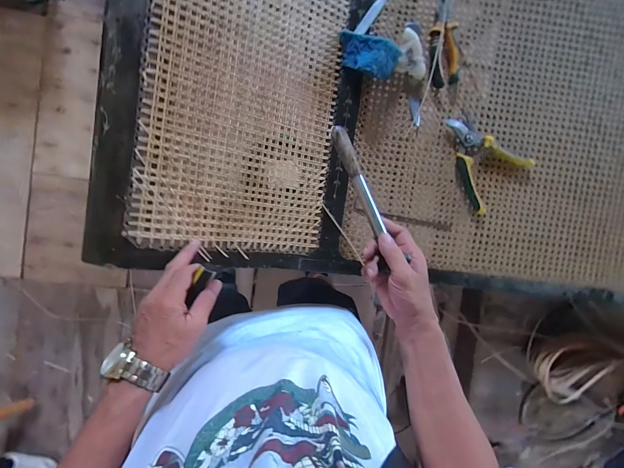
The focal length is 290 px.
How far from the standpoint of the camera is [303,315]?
21.39 inches

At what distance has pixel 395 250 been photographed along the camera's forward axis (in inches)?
15.50

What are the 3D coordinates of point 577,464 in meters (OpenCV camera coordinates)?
(0.647, 0.563, 0.702)

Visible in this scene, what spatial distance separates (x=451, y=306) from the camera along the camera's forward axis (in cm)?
74.0

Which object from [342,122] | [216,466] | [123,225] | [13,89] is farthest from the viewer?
[13,89]

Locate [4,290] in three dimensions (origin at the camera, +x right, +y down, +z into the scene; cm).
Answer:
(-121.5, 22.5, 113.0)

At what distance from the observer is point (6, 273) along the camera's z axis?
3.751ft

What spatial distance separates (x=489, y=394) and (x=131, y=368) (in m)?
0.743

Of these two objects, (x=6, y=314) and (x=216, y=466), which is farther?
(x=6, y=314)

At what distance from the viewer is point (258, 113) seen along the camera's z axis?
46.3 centimetres

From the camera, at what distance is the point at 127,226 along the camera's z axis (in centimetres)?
38.5

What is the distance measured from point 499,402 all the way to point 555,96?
675 millimetres

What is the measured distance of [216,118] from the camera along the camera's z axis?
428 mm

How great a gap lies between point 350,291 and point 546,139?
0.777 metres

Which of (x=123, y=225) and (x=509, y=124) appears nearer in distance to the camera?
(x=123, y=225)

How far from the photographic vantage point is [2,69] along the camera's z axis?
1.055 m

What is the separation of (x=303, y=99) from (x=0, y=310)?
146.7 cm

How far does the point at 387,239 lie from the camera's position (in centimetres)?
40.3

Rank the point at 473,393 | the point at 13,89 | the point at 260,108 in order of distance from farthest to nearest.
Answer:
the point at 13,89, the point at 473,393, the point at 260,108

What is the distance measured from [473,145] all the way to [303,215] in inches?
13.65

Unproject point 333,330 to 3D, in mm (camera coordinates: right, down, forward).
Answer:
(36, 166, 496)

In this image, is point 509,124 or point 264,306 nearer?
point 509,124

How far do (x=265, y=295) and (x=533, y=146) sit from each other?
3.509 feet
